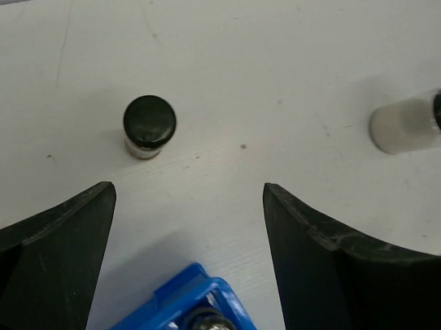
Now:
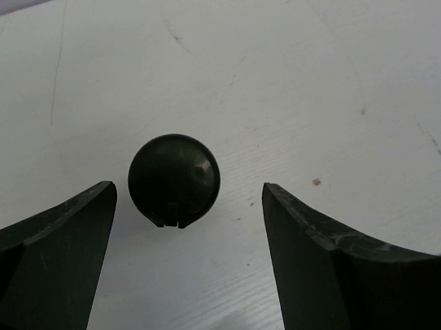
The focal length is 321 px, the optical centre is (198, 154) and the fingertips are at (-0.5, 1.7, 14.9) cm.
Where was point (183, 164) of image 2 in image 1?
[155, 113]
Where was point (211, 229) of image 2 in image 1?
[168, 172]
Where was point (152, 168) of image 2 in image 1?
[136, 116]
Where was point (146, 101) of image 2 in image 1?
[129, 77]
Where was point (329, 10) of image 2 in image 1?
[264, 28]
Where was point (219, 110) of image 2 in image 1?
[180, 90]
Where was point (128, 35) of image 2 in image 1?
[119, 28]
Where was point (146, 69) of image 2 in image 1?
[130, 54]
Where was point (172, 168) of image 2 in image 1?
[148, 115]
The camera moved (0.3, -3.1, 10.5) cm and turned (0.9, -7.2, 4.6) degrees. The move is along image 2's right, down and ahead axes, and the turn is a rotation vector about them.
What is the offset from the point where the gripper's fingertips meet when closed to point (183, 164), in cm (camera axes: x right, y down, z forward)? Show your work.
Match in image 1: (155, 113)
Lens distortion: small
With the camera's turn undone = (155, 113) rotated by (-0.9, 7.2, -4.6) degrees = (193, 120)
Shift in y = 120 − 164 = -44 px
Pixels from centre = 120 − 154 = -34 px
Depth = (focal length × move down − pixels from centre × move ahead) ÷ shift = (321 × (-3.1) − (-34) × 10.5) ÷ (-44) = (-995.1 − (-357)) ÷ (-44) = -638.1 ÷ (-44) = 14.5 cm
Right of the camera = (x − centre x) × depth ÷ focal length = (183 − 198) × 14.5 ÷ 321 = -0.7 cm
Down from the camera = (y − centre y) × depth ÷ focal length = (164 − 154) × 14.5 ÷ 321 = 0.5 cm
Offset = (right, down, depth) − fingertips = (-0.7, 0.5, 14.5) − (-0.5, 1.7, 14.9) = (-0.2, -1.2, -0.4) cm
Would the fingertips close on that exact spot? maybe
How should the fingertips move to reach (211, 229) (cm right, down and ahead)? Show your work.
Match in image 1: (168, 172)
Lens distortion: small
With the camera's turn undone = (168, 172) rotated by (-0.9, 7.2, -4.6) degrees = (210, 178)
Shift in y = 178 − 229 = -51 px
Pixels from centre = 178 − 154 = 24 px
Depth = (focal length × move down − pixels from centre × move ahead) ÷ shift = (321 × (-3.1) − 24 × 10.5) ÷ (-51) = (-995.1 − 252) ÷ (-51) = -1247.1 ÷ (-51) = 24.5 cm
Right of the camera = (x − centre x) × depth ÷ focal length = (211 − 198) × 24.5 ÷ 321 = 1.0 cm
Down from the camera = (y − centre y) × depth ÷ focal length = (229 − 154) × 24.5 ÷ 321 = 5.7 cm
Offset = (right, down, depth) − fingertips = (1.0, 5.7, 24.5) − (-0.5, 1.7, 14.9) = (1.5, 4.0, 9.6) cm
Would the fingertips close on that exact spot? no
